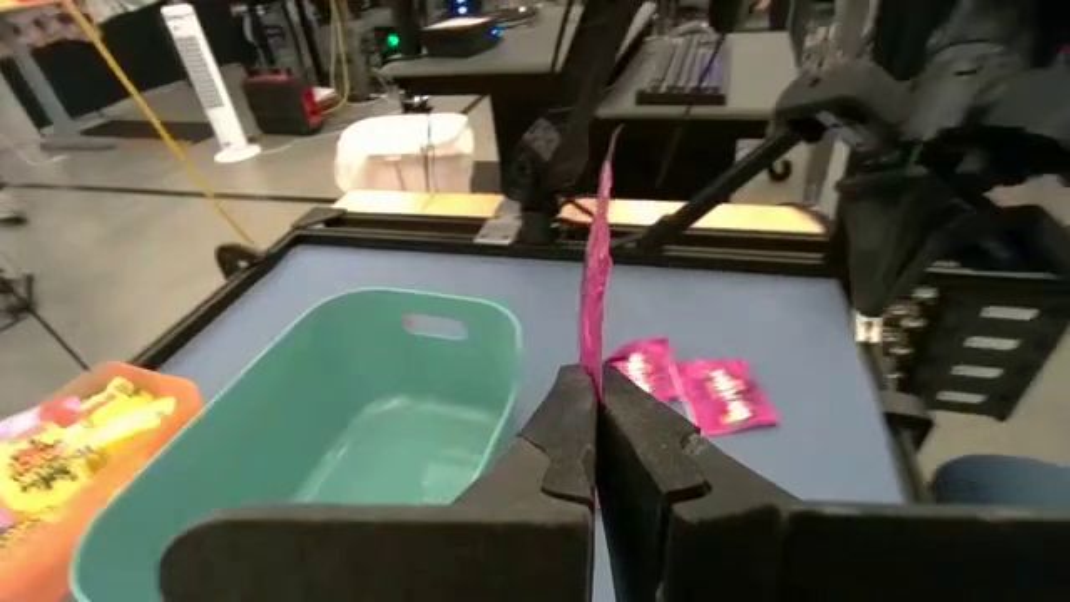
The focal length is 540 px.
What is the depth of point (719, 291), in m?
0.626
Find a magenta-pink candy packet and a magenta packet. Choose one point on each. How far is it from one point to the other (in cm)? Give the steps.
Magenta-pink candy packet: at (599, 261), depth ≈ 12.0 cm
Magenta packet: at (726, 400), depth ≈ 48.8 cm
Gap across the image ≈ 18.2 cm
Depth gap = 48.8 − 12.0 = 36.8 cm
Straight-line distance = √(gap across the image² + depth gap²) = √(18.2² + 36.8²) = 41.1 cm
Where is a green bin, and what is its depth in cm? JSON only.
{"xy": [358, 418], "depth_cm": 50.4}
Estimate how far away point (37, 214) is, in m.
3.221
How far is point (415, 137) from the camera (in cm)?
184.0
